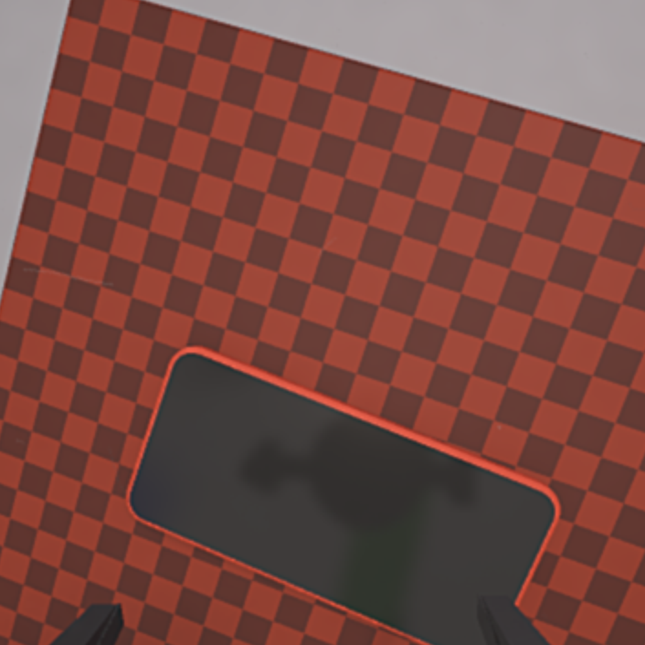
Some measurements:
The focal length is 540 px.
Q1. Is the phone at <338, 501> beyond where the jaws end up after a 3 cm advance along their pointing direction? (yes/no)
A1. Yes.

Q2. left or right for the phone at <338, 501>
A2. Right.

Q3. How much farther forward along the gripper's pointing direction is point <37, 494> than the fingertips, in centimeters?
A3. Around 8.2 cm.

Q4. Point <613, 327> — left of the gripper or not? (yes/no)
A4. No.

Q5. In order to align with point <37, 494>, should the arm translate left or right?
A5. Left.

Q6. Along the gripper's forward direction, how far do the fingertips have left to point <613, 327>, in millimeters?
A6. Around 67 mm.

